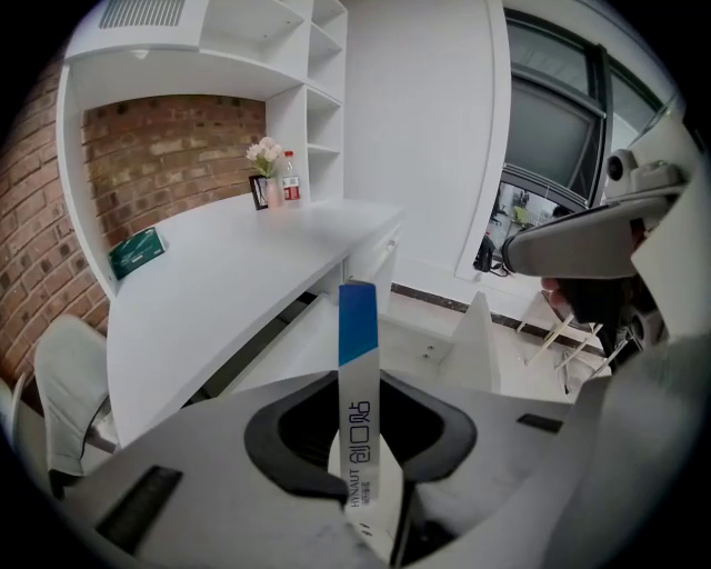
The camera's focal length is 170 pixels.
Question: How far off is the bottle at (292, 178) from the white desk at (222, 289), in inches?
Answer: Roughly 22.4 in in a straight line.

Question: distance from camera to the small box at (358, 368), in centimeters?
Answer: Somewhere near 8.9 cm.

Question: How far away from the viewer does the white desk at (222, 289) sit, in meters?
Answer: That's 0.199 m.

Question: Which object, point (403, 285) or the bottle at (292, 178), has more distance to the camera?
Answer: Point (403, 285) is the farther one.

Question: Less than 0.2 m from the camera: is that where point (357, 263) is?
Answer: No.

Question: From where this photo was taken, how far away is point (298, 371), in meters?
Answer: 0.305 m from the camera.

